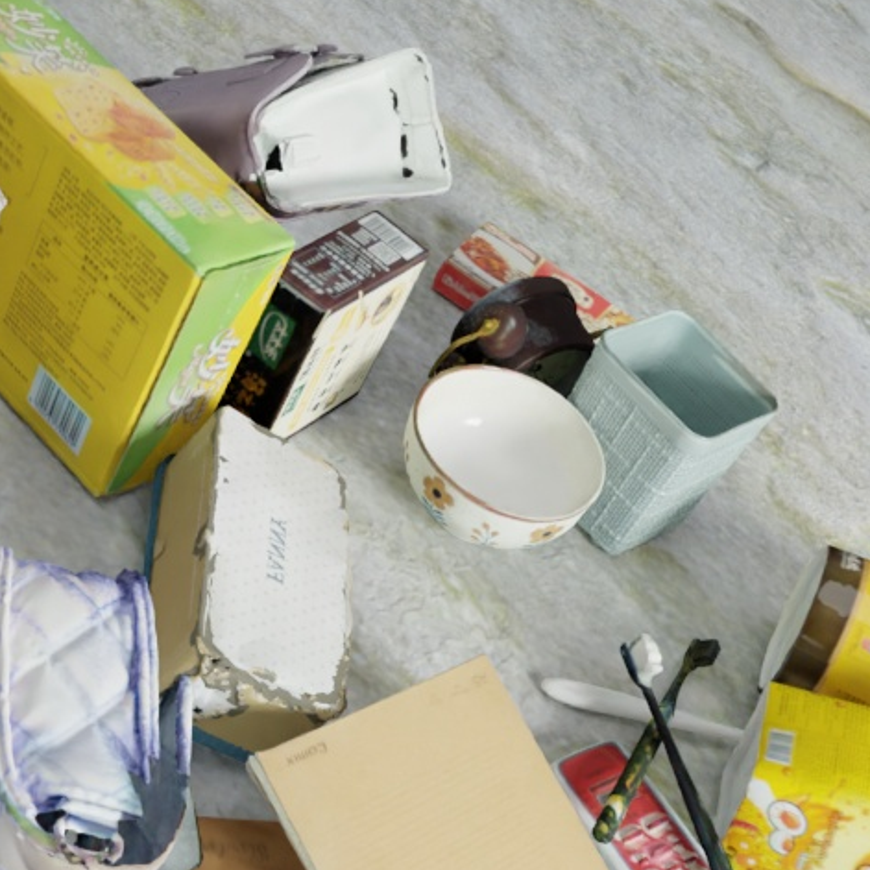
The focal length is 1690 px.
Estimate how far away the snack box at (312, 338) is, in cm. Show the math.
Edge pixels: (381, 212), (271, 433)
Real size ≈ 13.3 cm
Size in the image = √((381 − 271)² + (433 − 212)²) = 247 px
Distance = focal length × real size ÷ size in the image = 1690 × 13.3 ÷ 247 = 91.0 cm
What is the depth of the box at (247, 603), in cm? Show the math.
Edge pixels: (236, 410), (236, 758)
Real size ≈ 16.5 cm
Size in the image = 758 − 410 = 348 px
Distance = focal length × real size ÷ size in the image = 1690 × 16.5 ÷ 348 = 80.1 cm
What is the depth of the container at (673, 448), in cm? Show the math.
Edge pixels: (579, 529), (743, 365)
Real size ≈ 13.6 cm
Size in the image = √((743 − 579)² + (529 − 365)²) = 232 px
Distance = focal length × real size ÷ size in the image = 1690 × 13.6 ÷ 232 = 99.1 cm
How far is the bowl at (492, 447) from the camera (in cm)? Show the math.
Edge pixels: (404, 457), (604, 457)
Real size ≈ 11.2 cm
Size in the image = 604 − 404 = 200 px
Distance = focal length × real size ÷ size in the image = 1690 × 11.2 ÷ 200 = 94.6 cm
